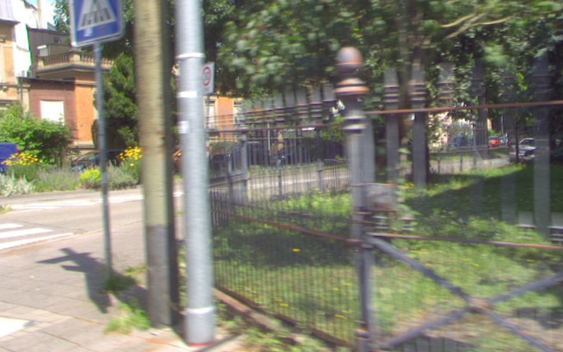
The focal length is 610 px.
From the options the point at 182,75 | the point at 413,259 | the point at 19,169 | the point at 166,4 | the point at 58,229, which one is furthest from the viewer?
the point at 19,169

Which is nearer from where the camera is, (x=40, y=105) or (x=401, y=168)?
(x=401, y=168)

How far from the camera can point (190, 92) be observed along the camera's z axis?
4.03m

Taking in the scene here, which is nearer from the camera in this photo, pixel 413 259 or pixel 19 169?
pixel 413 259

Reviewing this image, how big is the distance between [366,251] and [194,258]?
1.61 meters

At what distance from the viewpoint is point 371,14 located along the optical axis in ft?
15.3

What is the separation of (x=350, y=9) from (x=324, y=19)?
54 cm

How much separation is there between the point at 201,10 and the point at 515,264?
3.49 meters

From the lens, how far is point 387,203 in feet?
9.53

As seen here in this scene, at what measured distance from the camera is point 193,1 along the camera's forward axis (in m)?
3.98

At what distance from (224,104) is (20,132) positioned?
27.6 meters

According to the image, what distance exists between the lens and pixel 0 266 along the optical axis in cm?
786

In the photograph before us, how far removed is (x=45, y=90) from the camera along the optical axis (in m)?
34.7

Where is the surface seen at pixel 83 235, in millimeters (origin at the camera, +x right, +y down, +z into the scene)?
(-3329, 968, 10785)

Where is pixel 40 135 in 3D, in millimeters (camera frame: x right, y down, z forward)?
(-11078, -1843, 29471)

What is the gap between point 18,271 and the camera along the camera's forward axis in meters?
7.37

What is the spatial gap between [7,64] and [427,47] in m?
32.0

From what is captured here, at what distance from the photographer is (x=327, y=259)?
18.1 ft

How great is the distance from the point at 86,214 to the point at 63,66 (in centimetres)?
2547

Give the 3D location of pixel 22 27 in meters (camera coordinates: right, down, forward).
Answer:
(-15.27, -8.53, 37.79)

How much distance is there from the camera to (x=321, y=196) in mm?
10427

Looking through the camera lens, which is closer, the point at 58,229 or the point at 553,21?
the point at 553,21

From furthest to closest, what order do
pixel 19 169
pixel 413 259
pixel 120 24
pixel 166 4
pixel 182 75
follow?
pixel 19 169 > pixel 120 24 > pixel 413 259 > pixel 166 4 > pixel 182 75
